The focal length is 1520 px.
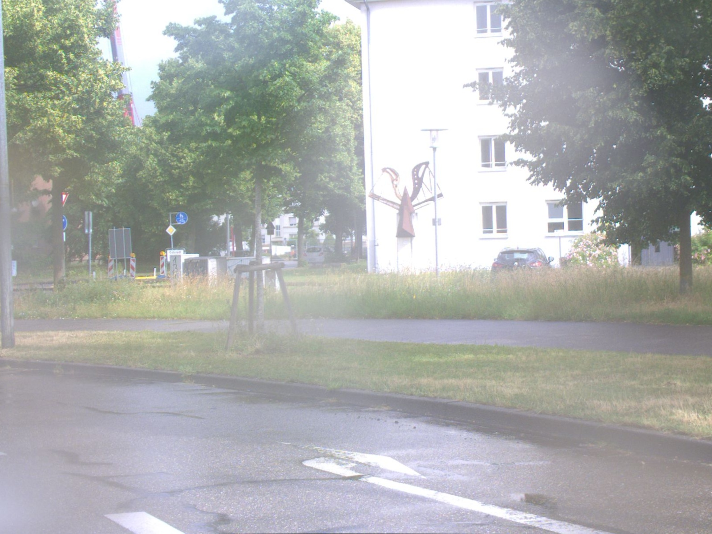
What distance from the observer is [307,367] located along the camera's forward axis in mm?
18426

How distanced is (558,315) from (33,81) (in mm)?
11186

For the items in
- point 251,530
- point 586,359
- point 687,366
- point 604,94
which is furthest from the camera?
point 604,94

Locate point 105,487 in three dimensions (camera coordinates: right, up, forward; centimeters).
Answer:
(-164, -143, 996)

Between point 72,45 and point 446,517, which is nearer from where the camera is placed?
point 446,517

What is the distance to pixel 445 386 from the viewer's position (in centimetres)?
1531

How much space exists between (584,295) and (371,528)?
19954mm

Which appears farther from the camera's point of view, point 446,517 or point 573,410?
point 573,410

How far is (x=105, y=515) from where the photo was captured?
8832 millimetres

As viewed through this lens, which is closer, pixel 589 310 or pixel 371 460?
pixel 371 460

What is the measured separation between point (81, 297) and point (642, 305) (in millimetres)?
16457

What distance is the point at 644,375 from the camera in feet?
52.6

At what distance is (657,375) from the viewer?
1596 cm

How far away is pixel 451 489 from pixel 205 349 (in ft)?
39.9

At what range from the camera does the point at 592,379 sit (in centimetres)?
1587

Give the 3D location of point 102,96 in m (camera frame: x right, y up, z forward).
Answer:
(-4.51, 3.01, 27.01)

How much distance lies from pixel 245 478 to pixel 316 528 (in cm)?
194

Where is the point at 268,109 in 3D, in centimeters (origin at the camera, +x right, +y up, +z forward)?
(-118, 211, 2055)

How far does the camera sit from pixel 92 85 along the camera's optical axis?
26.8 meters

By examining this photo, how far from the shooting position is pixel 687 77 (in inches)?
976

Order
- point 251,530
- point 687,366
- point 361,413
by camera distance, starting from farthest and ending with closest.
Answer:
point 687,366, point 361,413, point 251,530

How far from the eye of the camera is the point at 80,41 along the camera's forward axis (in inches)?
1065

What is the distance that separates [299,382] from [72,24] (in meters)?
12.8
